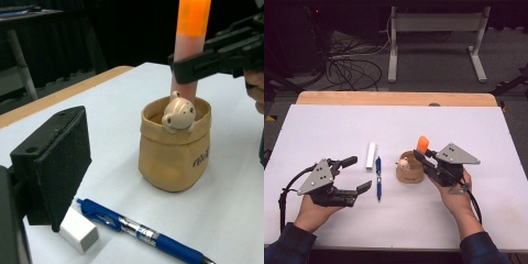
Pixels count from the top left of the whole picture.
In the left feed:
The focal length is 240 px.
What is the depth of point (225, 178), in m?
0.269
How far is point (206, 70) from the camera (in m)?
0.223
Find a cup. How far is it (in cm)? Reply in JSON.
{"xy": [175, 157], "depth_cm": 23.1}
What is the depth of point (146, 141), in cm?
23.9
